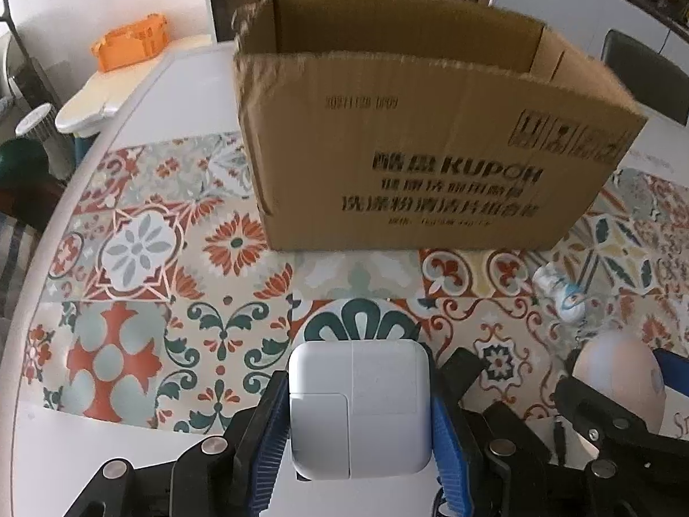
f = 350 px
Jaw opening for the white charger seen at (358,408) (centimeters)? 4.1 cm
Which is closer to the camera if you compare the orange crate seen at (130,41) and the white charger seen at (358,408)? the white charger
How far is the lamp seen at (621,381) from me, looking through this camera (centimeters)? 12.4 cm
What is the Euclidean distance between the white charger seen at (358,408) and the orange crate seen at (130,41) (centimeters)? 150.1 cm
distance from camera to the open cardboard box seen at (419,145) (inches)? 6.4 in
